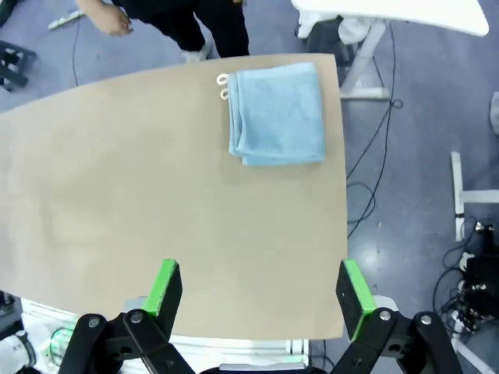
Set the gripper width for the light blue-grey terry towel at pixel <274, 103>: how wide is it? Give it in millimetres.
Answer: 179mm
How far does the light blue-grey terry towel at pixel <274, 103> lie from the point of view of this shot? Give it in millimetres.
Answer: 533mm
